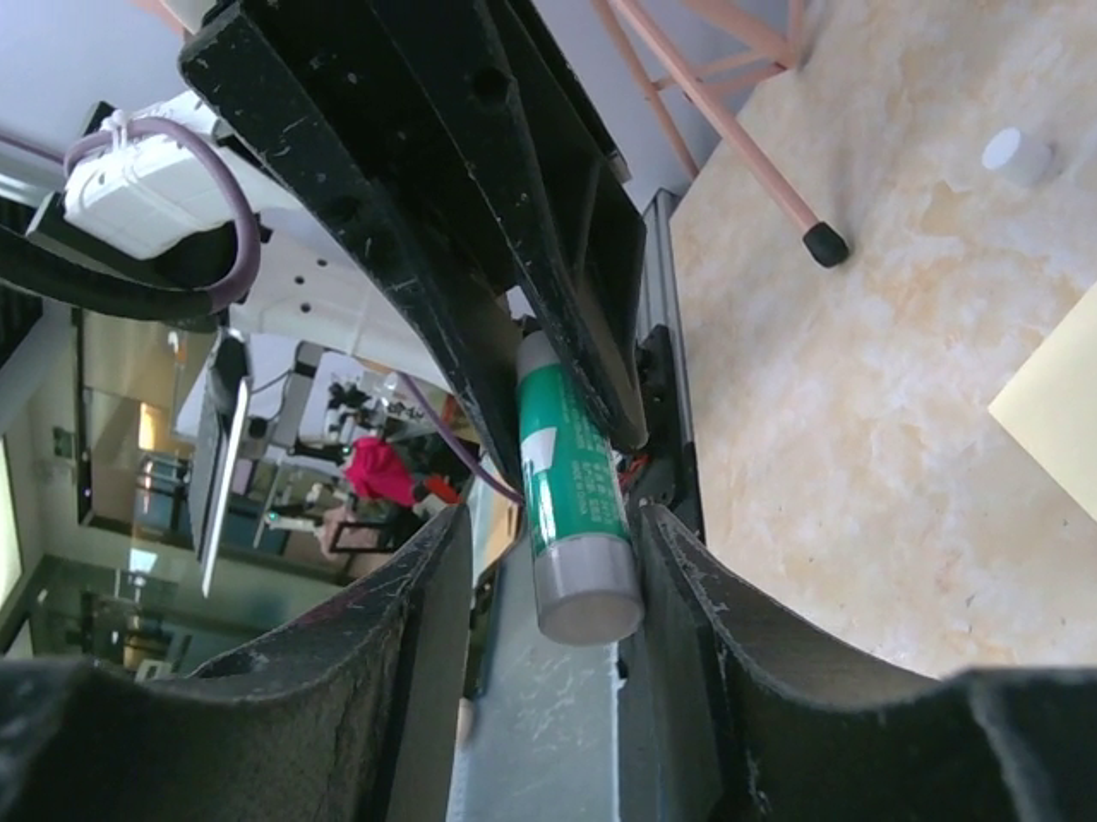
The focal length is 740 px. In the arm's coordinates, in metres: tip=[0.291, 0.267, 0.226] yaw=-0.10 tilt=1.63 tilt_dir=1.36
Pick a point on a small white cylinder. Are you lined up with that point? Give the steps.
Small white cylinder: at (1017, 154)
Going straight down, the gripper lands at: (556, 518)
Gap right in the image ≈ 0.073 m
Gap up in the image ≈ 0.223 m
Image right, in the arm's axes = (cos(yaw), sin(yaw)) = (cos(-0.10), sin(-0.10)) = (0.995, -0.100)
Image up, in the arm's axes = (-sin(yaw), cos(yaw)) = (0.100, 0.995)
Move = gap right · image right + gap up · image up = 0.073 · (0.995, -0.100) + 0.223 · (0.100, 0.995) = (0.095, 0.215) m
Goal = tip + move = (0.291, 0.267) + (0.095, 0.215) = (0.386, 0.482) m
Length of the move = √(0.095² + 0.215²) = 0.235 m
Lined up (within 0.02 m)? 0.235 ≥ 0.02, so no
